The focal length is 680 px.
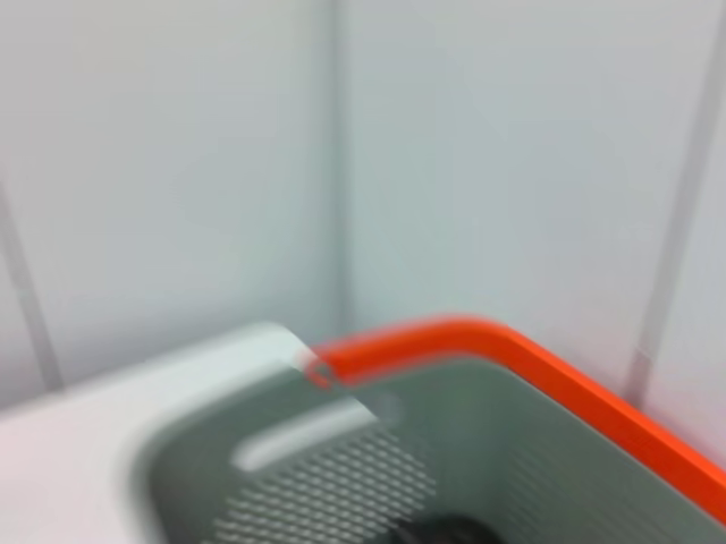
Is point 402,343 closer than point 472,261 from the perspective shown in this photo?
Yes

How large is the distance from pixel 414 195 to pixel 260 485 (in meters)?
0.30

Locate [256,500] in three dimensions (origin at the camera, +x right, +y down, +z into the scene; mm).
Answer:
(-68, 136, 417)

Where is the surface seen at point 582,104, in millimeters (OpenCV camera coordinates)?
(123, -99, 402)

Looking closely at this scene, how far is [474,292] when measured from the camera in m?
0.56

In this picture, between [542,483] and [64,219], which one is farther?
[64,219]

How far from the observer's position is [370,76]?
2.057 feet

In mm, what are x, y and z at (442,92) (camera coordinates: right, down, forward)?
(57, -144, 542)

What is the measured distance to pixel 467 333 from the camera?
0.44 m

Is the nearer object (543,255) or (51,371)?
(543,255)

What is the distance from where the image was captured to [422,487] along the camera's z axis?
1.620 feet

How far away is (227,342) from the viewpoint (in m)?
0.71

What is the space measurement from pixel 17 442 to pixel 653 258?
1.712 ft

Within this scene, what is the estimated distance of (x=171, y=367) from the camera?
26.45 inches

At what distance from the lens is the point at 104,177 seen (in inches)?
24.58

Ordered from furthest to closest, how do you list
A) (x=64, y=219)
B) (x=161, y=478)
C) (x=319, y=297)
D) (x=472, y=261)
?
(x=319, y=297)
(x=64, y=219)
(x=472, y=261)
(x=161, y=478)

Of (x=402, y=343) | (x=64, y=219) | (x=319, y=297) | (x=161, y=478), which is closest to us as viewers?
(x=161, y=478)

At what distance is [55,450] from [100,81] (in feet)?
1.03

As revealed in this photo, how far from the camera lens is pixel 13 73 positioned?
0.55 meters

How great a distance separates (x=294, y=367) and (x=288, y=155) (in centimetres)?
37.2

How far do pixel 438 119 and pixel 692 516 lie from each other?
33.7 centimetres

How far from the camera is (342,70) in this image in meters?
0.69

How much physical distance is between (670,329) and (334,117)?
0.44 metres
